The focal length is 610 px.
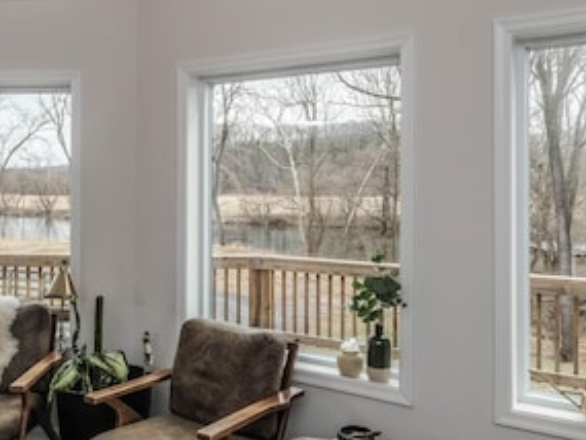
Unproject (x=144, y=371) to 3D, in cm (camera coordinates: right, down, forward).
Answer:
(-81, 81, 328)

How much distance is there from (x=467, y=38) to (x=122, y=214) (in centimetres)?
205

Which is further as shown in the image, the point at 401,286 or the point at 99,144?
the point at 99,144

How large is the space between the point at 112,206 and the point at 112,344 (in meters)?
0.79

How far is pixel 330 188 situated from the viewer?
313cm

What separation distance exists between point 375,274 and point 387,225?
0.82 ft

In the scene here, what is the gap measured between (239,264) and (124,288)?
0.69 m

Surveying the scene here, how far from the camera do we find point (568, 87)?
2554mm

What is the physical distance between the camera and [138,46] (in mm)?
3376

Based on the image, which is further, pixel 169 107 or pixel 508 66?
pixel 169 107

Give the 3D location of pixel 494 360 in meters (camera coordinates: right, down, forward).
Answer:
(0.79, 0.55, 2.55)

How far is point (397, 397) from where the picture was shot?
109 inches

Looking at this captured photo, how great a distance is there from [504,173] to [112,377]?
210cm

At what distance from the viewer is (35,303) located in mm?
3327

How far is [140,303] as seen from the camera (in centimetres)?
346

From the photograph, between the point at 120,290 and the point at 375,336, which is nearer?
the point at 375,336

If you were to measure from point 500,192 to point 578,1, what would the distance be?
77 centimetres

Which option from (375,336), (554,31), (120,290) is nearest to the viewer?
(554,31)

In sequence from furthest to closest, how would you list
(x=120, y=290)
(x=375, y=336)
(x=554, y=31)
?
(x=120, y=290)
(x=375, y=336)
(x=554, y=31)

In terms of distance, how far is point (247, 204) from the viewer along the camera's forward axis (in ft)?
11.0

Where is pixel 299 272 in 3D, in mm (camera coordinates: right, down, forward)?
(21, 268, 3240)

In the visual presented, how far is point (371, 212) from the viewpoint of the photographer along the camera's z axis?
3.03 metres

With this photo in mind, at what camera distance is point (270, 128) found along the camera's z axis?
3262mm
